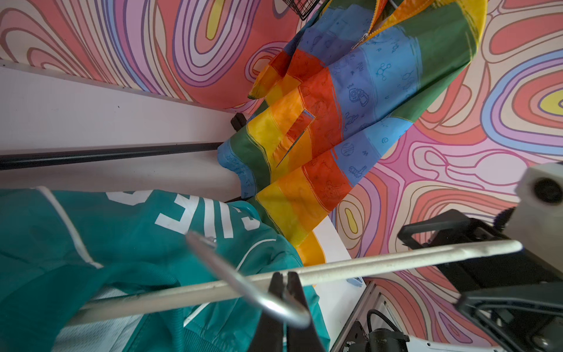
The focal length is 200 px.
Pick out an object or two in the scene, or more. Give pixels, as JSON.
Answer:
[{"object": "white hanger", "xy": [366, 259]}]

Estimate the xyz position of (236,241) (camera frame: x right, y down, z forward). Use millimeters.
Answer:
(-62, 84, 261)

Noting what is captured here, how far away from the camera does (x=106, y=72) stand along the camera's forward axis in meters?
0.457

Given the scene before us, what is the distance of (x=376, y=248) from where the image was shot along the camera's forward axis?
2.341 ft

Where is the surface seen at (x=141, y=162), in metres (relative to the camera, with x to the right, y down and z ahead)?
(-0.290, -0.020, 0.403)

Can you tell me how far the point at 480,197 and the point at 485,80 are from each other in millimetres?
293

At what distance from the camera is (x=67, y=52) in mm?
396

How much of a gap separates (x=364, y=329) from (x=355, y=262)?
57.6cm

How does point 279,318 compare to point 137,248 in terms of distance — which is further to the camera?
point 137,248

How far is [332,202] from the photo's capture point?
0.325m

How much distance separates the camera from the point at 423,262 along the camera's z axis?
13.3 centimetres

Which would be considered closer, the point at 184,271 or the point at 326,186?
the point at 184,271

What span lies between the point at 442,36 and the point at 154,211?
1.262 ft

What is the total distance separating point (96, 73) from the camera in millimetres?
447

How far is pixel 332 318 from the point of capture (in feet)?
1.696

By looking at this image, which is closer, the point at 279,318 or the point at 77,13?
the point at 279,318

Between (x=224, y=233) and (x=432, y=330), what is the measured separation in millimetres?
769

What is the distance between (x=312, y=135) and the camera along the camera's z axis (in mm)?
357
